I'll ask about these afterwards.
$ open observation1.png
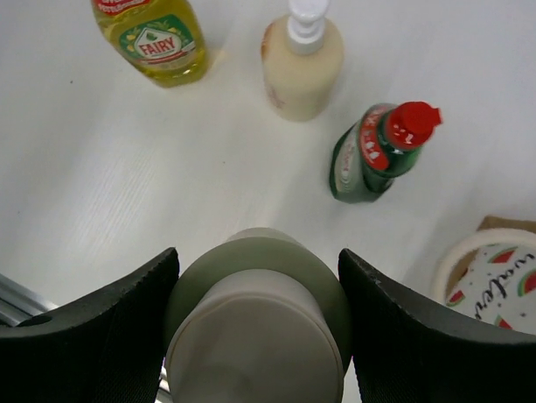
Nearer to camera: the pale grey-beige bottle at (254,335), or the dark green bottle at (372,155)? the pale grey-beige bottle
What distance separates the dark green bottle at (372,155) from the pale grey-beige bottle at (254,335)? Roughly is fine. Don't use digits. one hundred ninety-five millimetres
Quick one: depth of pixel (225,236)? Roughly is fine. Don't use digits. four hundred nineteen millimetres
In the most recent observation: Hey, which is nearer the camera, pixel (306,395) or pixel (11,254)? pixel (306,395)
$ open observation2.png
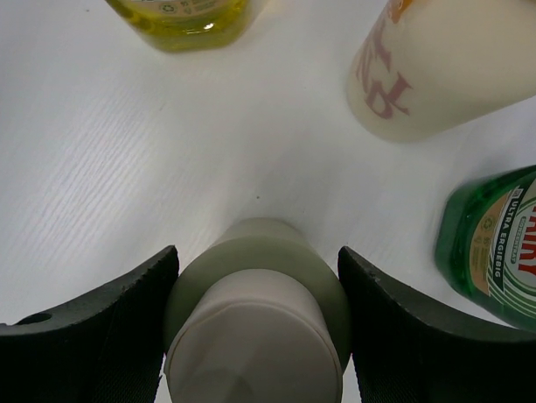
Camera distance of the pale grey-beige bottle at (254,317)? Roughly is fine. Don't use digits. eighty-six millimetres
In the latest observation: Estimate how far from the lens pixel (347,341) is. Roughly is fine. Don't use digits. one hundred sixteen millimetres
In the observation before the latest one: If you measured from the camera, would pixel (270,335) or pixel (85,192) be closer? pixel (270,335)
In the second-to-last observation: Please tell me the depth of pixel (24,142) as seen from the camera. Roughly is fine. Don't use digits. four hundred thirty-four millimetres
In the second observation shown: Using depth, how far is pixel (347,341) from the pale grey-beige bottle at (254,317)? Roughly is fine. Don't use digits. forty-seven millimetres
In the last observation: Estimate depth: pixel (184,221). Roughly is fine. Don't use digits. two hundred forty millimetres
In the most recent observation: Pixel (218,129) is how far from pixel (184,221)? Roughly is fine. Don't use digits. sixty-nine millimetres
